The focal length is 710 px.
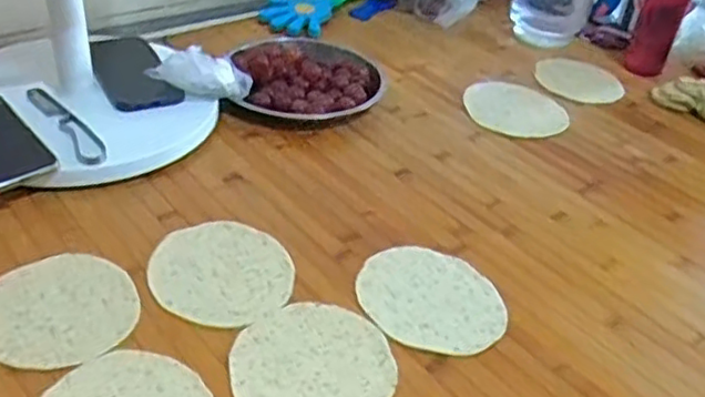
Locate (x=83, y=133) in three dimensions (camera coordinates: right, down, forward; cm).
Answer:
(-28.6, -6.9, 75.6)

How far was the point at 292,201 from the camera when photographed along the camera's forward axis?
0.761m

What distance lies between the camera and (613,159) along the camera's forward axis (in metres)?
0.886

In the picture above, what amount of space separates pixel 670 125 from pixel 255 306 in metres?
0.647

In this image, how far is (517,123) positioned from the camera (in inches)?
36.78

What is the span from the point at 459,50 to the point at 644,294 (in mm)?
564

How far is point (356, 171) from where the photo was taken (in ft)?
2.692

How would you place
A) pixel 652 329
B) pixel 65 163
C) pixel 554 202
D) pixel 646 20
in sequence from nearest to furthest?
pixel 652 329, pixel 65 163, pixel 554 202, pixel 646 20

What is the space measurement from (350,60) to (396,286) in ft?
1.479

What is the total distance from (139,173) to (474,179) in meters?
0.375

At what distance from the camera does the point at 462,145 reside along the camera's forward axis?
2.901ft

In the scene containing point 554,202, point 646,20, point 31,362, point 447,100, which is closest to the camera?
point 31,362

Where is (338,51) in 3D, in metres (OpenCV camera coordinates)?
(-0.020, -0.210, 1.014)

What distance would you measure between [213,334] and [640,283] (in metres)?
0.411

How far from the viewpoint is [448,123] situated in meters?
0.925

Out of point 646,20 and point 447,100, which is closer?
point 447,100

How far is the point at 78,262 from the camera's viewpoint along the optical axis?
64.6 cm

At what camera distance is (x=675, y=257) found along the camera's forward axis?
0.732 m

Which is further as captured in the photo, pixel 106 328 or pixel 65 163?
pixel 65 163

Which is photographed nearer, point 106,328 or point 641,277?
point 106,328

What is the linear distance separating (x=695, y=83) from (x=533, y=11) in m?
0.266

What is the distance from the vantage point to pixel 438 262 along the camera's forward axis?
0.694 metres

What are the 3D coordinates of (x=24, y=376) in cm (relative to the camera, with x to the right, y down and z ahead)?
(-24.9, 13.5, 54.0)
